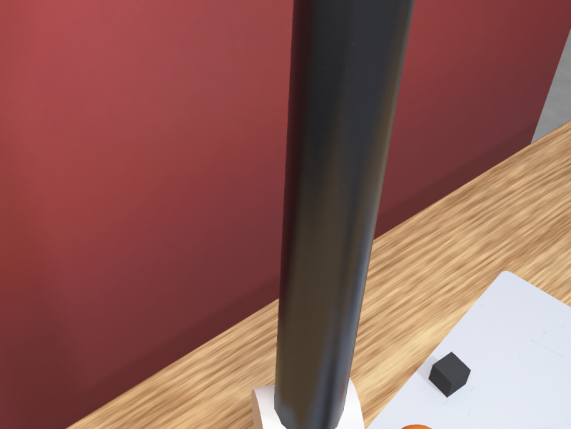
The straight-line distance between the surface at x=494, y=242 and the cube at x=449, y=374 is 0.25 m.
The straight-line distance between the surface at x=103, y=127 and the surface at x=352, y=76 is 0.45 m.
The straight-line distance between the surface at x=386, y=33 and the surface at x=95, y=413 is 0.61 m.
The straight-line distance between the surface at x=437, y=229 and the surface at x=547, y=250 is 0.15 m.
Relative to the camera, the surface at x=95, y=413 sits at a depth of 0.84 m.
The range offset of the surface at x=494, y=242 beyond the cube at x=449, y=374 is 0.18 m.
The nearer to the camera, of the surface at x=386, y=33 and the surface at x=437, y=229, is the surface at x=386, y=33.
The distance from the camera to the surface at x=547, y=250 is 1.03 m.
